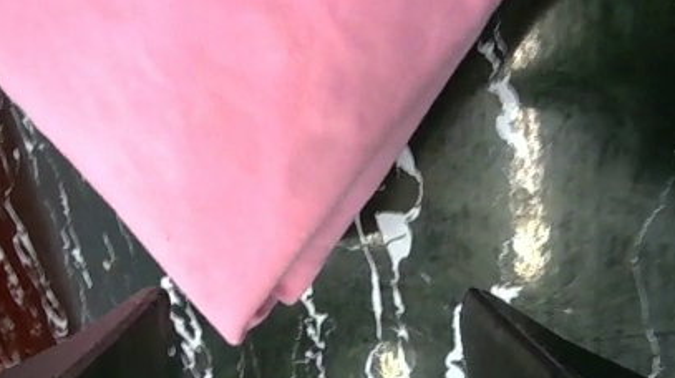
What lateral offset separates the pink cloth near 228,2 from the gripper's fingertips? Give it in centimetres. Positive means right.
-2.3
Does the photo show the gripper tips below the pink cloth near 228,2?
yes
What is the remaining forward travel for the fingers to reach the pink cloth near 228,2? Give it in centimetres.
7.6
